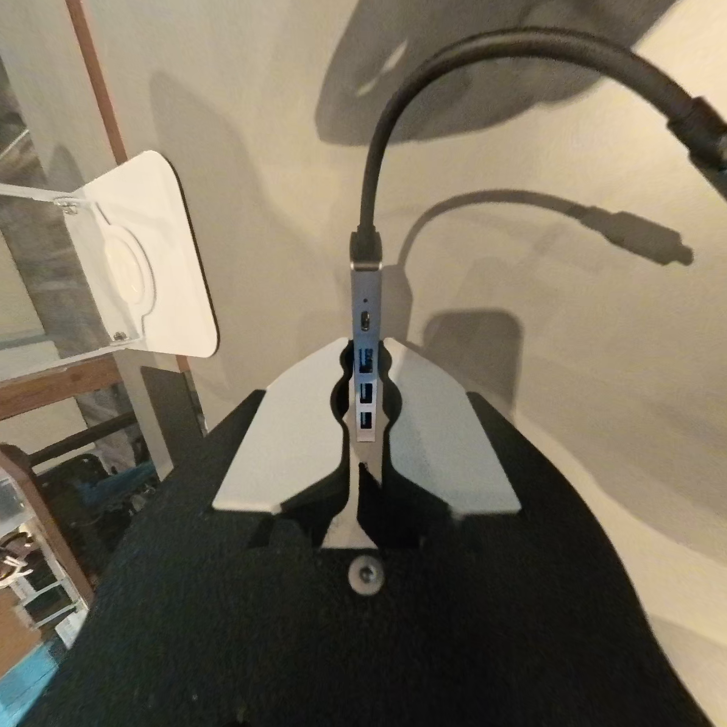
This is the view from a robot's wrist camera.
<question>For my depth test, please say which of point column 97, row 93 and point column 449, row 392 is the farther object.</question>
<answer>Point column 97, row 93.</answer>
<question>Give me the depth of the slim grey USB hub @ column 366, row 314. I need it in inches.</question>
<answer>4.4 inches.</answer>
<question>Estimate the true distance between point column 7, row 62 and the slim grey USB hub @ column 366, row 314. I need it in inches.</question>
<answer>19.3 inches.</answer>
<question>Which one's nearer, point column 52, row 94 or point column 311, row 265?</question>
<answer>Point column 311, row 265.</answer>
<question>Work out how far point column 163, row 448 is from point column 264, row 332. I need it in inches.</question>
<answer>12.0 inches.</answer>
